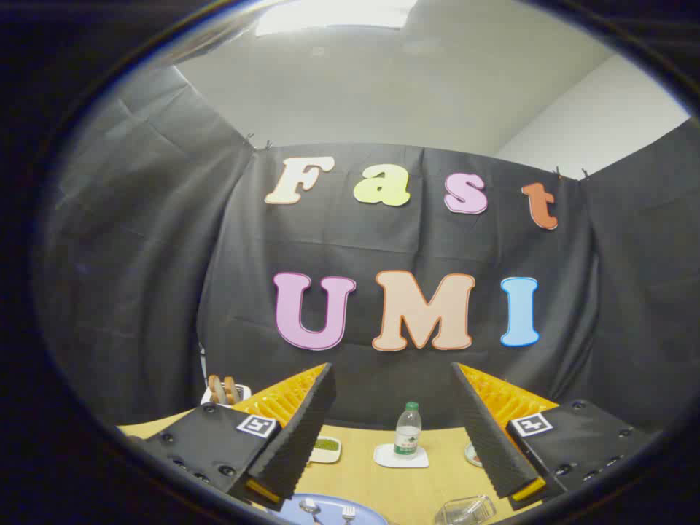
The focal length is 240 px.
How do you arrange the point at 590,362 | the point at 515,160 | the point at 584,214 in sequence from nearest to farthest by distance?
the point at 590,362 < the point at 584,214 < the point at 515,160

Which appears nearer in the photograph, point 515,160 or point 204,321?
point 204,321

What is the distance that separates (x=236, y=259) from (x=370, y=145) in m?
0.926

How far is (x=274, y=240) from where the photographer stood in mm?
965

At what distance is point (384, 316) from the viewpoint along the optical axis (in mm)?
775

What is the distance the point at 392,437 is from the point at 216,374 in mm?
748

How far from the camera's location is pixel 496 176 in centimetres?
94.7

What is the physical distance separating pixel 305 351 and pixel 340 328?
0.161 m

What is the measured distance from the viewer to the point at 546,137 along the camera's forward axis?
53.70 inches

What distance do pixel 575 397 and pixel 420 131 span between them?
311.1 centimetres

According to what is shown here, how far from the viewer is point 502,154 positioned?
91.55 inches

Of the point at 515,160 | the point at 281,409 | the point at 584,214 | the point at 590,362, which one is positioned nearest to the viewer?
the point at 281,409

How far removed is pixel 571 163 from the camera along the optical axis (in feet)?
3.494

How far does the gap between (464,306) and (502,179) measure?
76.6 cm

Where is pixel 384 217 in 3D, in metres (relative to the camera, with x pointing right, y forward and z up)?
(0.133, 0.931, 0.206)

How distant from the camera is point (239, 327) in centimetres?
84.5

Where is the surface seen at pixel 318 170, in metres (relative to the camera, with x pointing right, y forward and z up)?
(-0.175, 1.101, 0.514)

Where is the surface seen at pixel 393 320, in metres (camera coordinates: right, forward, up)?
(0.140, 0.766, -0.222)

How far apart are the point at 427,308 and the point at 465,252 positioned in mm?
290

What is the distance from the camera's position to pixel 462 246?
0.831 meters

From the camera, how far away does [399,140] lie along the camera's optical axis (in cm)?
255.9

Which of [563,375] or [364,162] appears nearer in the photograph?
[563,375]
